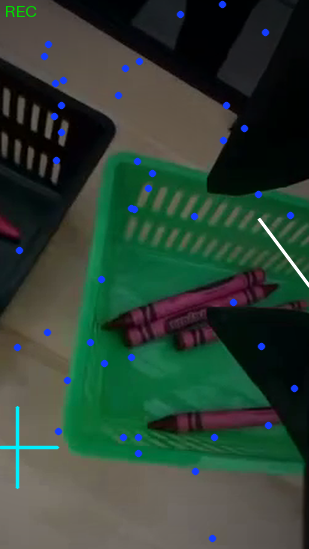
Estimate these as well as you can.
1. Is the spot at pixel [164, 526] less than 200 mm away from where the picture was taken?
Yes
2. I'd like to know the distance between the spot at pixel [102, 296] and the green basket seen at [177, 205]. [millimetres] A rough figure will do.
The direct distance between the spot at pixel [102, 296] and the green basket seen at [177, 205] works out to 53 mm.
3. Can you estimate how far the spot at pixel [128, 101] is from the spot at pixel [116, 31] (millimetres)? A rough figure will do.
The distance separating the spot at pixel [116, 31] and the spot at pixel [128, 101] is roughly 57 mm.
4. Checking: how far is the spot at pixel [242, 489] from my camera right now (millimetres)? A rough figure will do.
Looking through the camera, the spot at pixel [242, 489] is about 183 mm away.
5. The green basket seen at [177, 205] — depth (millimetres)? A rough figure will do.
The green basket seen at [177, 205] sits 182 mm from the camera.
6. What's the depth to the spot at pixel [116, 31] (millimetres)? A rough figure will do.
From the lens, the spot at pixel [116, 31] is about 267 mm away.
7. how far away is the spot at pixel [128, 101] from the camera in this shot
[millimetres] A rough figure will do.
The camera is separated from the spot at pixel [128, 101] by 250 mm.
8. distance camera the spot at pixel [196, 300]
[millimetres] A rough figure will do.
The spot at pixel [196, 300] lies at roughly 199 mm from the camera.
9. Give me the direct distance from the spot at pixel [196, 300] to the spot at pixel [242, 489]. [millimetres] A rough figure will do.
As the crow flies, the spot at pixel [196, 300] to the spot at pixel [242, 489] is 90 mm.
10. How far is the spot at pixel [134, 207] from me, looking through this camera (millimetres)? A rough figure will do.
The camera is separated from the spot at pixel [134, 207] by 183 mm.
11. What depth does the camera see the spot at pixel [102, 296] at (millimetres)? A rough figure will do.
Seen from the camera, the spot at pixel [102, 296] lies at a depth of 169 mm.
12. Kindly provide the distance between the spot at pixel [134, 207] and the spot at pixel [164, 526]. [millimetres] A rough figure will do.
A straight line from the spot at pixel [134, 207] to the spot at pixel [164, 526] would be 140 mm long.
